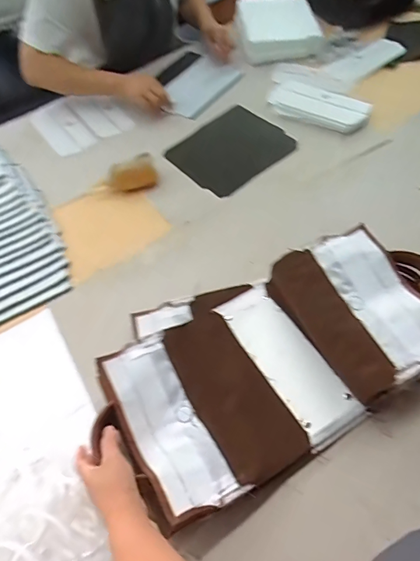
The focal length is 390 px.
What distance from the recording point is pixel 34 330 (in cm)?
69.0

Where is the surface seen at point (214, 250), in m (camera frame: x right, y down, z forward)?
(0.009, -0.058, 0.747)

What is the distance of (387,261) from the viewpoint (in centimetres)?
59.5

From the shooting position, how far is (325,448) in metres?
0.530

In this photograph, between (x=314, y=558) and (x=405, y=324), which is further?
(x=405, y=324)

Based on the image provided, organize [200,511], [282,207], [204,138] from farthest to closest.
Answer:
[204,138], [282,207], [200,511]

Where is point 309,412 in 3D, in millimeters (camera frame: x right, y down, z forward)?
(140, 185, 549)

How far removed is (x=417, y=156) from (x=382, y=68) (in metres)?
0.315

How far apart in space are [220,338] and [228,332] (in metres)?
0.020

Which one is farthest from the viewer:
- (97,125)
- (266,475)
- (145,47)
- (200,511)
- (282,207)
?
(145,47)

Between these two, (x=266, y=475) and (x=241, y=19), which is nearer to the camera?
(x=266, y=475)

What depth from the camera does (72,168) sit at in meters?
0.931

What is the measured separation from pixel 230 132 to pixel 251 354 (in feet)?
1.769

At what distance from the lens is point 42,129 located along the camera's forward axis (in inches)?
39.40

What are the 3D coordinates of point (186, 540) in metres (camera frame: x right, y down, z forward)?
(-0.029, 0.328, 0.493)

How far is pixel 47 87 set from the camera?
1002 millimetres

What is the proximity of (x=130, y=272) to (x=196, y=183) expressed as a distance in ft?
0.846

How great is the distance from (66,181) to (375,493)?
2.811ft

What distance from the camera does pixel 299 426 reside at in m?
0.537

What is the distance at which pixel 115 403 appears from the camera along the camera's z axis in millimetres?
510

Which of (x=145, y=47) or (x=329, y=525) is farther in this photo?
(x=145, y=47)

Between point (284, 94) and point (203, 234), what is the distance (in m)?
0.473

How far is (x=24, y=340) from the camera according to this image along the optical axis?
0.683 m
